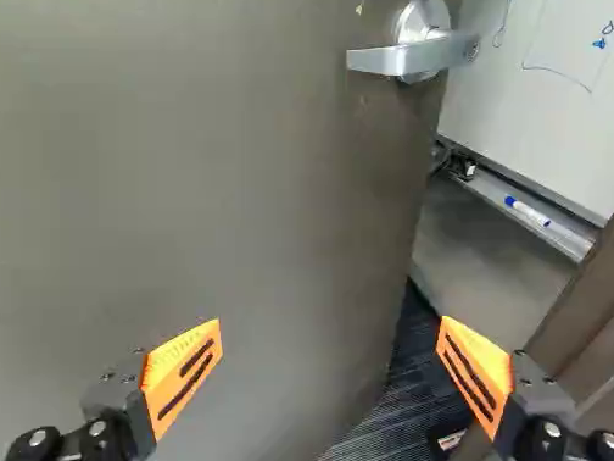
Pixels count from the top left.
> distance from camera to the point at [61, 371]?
roughly 27.7 cm
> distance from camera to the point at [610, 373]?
roughly 25.5 cm
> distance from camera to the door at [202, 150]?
roughly 26.9 cm
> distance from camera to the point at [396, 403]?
roughly 94.8 cm
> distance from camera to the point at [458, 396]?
roughly 94.4 cm
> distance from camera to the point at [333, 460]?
roughly 82.0 cm
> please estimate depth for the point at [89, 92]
roughly 21.2 cm
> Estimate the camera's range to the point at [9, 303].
roughly 23.2 cm
